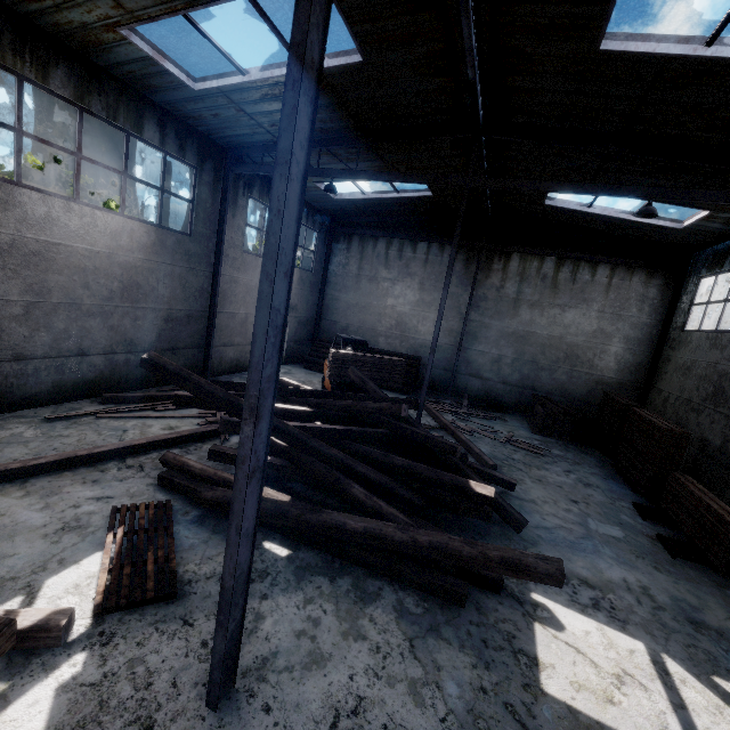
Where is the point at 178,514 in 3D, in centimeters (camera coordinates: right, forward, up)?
(-293, 574, -236)

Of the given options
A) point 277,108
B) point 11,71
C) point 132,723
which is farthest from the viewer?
point 277,108

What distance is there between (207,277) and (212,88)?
5529 mm

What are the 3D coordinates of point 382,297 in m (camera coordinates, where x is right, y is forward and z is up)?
(0.93, 19.11, 3.55)

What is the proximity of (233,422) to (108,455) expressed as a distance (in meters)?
2.92

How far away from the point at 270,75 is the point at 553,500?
1166 cm

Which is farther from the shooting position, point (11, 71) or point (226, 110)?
point (226, 110)

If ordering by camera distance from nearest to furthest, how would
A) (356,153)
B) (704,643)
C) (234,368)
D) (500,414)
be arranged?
1. (704,643)
2. (356,153)
3. (234,368)
4. (500,414)

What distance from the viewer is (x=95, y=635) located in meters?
3.69

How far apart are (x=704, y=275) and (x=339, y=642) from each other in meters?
16.9

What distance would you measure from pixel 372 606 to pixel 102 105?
38.1 feet

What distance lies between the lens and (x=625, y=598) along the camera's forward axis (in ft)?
18.7

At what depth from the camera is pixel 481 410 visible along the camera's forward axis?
16.1 metres

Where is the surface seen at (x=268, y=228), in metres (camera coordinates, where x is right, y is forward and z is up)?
(-0.68, 2.58, 0.96)

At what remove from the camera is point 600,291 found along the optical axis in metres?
15.8

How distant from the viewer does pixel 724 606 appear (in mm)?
5926

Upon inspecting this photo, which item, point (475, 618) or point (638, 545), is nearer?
point (475, 618)

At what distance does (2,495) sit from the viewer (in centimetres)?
546

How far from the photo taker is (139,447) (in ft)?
24.1

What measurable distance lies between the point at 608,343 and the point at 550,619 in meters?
14.2

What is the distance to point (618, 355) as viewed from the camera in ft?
51.6

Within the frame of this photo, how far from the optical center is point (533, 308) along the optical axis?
16719mm

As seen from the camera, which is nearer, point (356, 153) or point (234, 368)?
point (356, 153)
